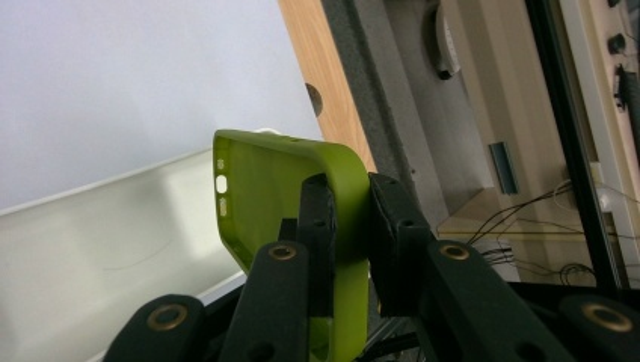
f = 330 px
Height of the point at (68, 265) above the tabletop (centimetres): 0.0
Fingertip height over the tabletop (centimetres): 24.2
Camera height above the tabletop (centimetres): 32.4
